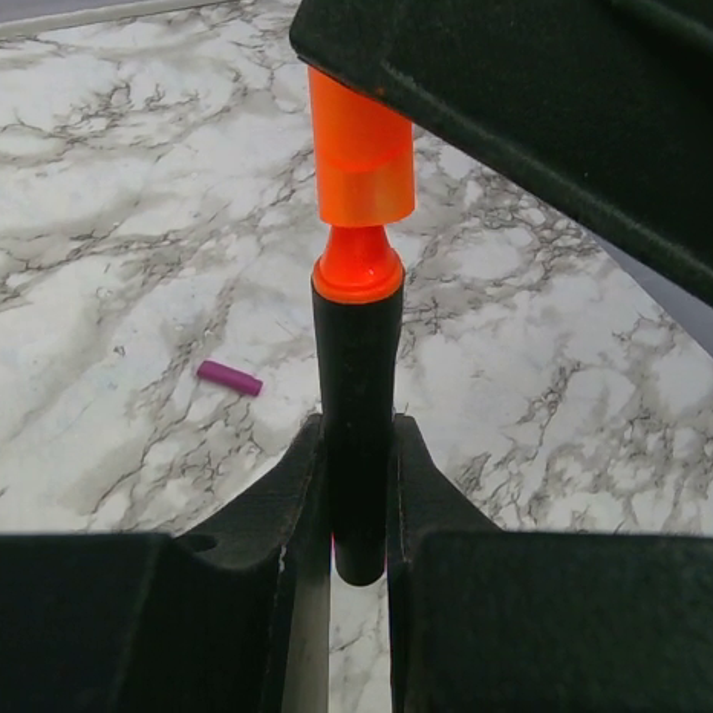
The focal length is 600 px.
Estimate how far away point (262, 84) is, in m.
0.560
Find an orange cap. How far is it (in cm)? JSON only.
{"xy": [364, 143], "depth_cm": 8.5}
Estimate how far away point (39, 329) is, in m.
0.367
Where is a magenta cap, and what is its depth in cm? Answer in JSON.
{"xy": [214, 372], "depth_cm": 38.6}
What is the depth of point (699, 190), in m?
0.074
